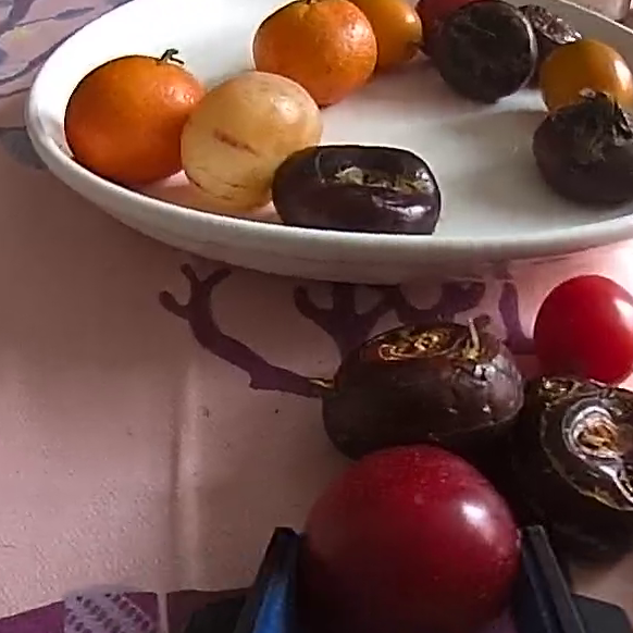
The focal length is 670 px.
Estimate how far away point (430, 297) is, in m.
0.183
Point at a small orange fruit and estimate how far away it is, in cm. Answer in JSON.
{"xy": [320, 45], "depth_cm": 21.5}
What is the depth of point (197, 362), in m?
0.162
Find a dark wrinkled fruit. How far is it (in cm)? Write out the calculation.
Pixel: (435, 383)
Endpoints: (325, 393), (522, 384)
Size in pixels = sqrt((522 - 325)^2 + (393 - 384)^2) = 197 px
Real size ≈ 4.0 cm
Depth = focal length * real size / size in pixels = 670 * 4.0 / 197 = 13.6 cm
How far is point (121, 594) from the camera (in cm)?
12.2
